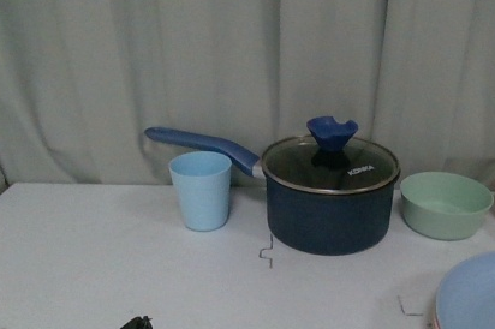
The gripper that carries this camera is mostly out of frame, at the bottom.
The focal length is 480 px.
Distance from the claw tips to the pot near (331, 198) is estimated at 423 mm.
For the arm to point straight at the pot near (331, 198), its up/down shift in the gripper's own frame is 170 mm down.
